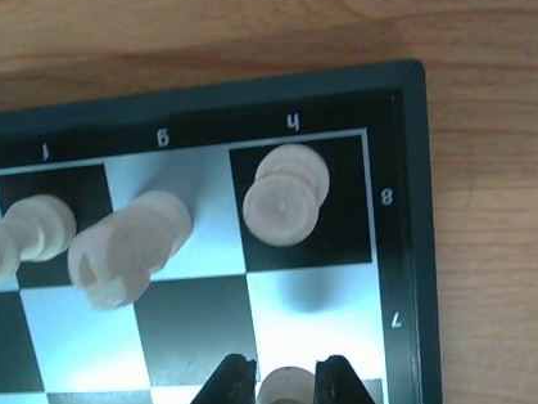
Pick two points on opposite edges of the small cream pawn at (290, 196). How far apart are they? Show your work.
Actual span ≈ 1.3 cm
Endpoints: (254, 181), (319, 209)
Apparent span = sqrt((319 - 254)^2 + (209 - 181)^2) = 71 px
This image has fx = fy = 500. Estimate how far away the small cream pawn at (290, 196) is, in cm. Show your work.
Distance from the camera = focal length * actual span / apparent span = 500 * 1.3 / 71 = 9.2 cm
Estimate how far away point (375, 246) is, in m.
0.122
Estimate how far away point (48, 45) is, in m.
0.136
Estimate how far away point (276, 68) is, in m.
0.131
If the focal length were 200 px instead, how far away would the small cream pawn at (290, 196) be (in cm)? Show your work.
Distance from the camera = focal length * actual span / apparent span = 200 * 1.3 / 71 = 3.7 cm
